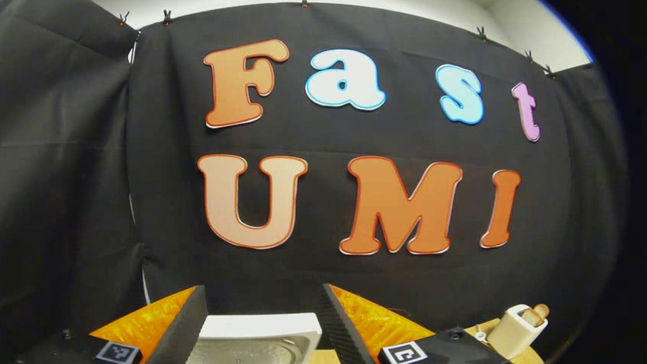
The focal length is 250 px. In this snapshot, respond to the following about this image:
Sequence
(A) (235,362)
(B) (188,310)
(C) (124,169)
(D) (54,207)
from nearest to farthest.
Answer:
(B) (188,310)
(A) (235,362)
(D) (54,207)
(C) (124,169)

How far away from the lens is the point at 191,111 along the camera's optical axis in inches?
27.12

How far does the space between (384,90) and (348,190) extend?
14.24 inches

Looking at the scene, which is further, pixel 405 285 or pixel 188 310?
pixel 405 285

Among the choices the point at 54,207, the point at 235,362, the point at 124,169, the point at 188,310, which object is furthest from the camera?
the point at 124,169

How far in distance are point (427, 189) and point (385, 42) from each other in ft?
1.821

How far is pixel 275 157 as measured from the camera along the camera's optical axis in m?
0.683

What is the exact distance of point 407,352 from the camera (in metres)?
0.067

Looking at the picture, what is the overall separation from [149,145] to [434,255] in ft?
3.366

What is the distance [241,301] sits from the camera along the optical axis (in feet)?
2.221

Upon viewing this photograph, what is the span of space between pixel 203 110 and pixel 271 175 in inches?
13.33

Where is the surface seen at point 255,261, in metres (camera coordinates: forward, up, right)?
(0.679, -0.273, -0.197)

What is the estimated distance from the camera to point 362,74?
0.688m

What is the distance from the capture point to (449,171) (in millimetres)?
684

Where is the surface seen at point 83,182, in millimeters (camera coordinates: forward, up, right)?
(438, 9, -663)

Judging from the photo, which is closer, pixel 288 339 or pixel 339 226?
pixel 288 339

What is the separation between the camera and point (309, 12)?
70.5cm

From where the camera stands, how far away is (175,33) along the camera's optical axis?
2.275ft

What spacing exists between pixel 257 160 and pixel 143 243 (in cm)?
54.7

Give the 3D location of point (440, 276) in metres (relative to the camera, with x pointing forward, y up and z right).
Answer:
(0.682, -0.332, 0.404)

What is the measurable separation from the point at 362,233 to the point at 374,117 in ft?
1.227

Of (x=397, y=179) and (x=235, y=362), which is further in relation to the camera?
(x=397, y=179)

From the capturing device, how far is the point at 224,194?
2.239 feet
